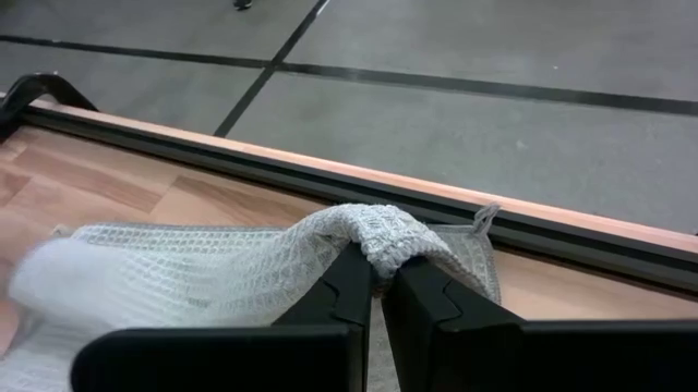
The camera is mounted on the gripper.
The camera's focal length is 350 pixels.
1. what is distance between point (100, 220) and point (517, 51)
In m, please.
1.729
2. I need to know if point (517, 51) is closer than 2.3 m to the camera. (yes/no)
Yes.
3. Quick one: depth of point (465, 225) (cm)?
23.0
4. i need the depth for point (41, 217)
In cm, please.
34.1
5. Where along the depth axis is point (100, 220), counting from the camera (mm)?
322
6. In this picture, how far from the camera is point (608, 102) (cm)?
132.5
